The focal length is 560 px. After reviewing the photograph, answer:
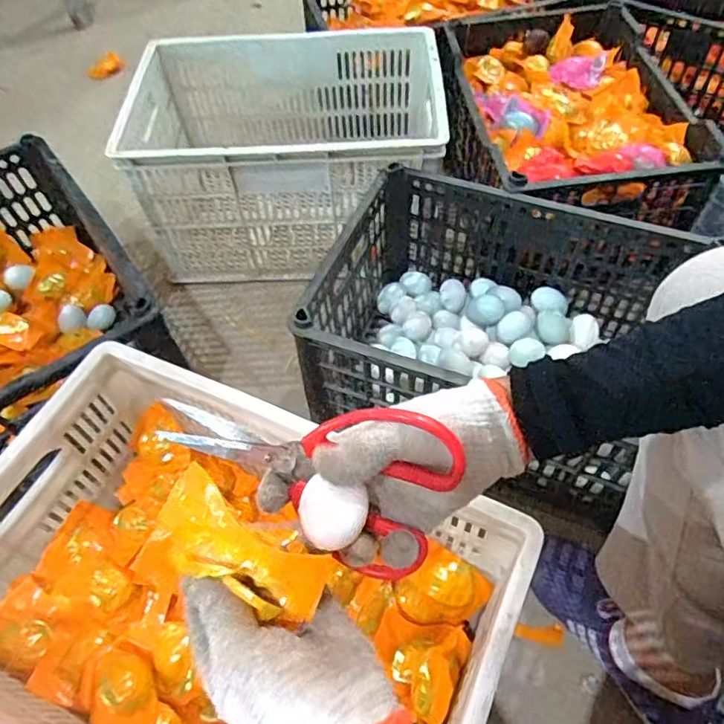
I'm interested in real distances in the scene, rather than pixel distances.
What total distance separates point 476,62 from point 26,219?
79.9 centimetres

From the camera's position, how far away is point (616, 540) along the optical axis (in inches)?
20.96

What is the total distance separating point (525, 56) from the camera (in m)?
0.961

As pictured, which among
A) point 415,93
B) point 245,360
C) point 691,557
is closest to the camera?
point 691,557

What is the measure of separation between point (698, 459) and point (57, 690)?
59.4cm

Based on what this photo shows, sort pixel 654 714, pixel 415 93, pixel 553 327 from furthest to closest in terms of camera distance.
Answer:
pixel 415 93 → pixel 553 327 → pixel 654 714

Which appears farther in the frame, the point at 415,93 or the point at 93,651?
the point at 415,93

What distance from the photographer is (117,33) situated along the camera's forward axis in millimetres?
1567

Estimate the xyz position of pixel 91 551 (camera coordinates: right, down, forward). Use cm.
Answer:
(-29.0, 20.3, 60.1)

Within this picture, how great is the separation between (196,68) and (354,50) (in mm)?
274

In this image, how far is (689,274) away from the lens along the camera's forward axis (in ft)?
1.265

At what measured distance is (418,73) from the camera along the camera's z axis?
0.956m

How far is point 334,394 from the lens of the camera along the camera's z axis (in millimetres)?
721

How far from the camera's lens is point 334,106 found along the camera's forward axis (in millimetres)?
1031

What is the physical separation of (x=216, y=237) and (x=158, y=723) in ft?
2.161

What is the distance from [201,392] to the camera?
21.57 inches

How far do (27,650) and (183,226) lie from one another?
592 mm

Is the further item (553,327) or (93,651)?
(553,327)

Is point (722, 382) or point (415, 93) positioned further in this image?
point (415, 93)

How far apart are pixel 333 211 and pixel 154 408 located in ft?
1.342

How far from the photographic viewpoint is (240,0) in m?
1.546

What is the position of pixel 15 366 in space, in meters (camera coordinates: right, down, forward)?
(-0.511, 0.006, 0.826)

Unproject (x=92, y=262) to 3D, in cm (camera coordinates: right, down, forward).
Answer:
(-44.8, -16.5, 93.1)
